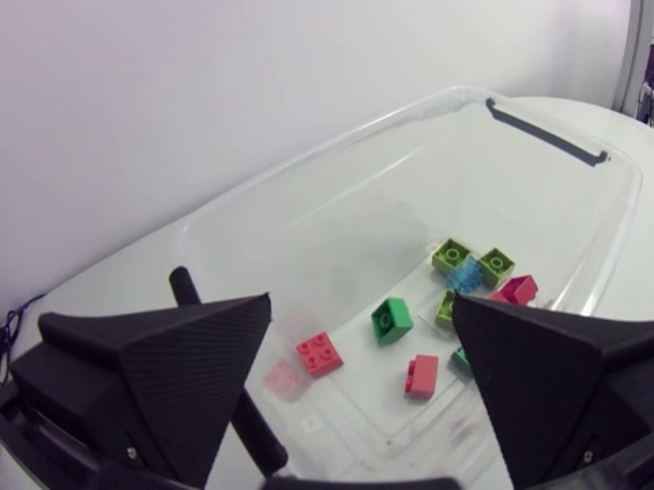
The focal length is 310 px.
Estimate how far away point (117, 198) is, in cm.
37.6
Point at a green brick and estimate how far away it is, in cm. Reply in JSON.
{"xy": [394, 320], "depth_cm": 26.5}
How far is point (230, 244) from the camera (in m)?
0.185
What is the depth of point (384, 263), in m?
0.301
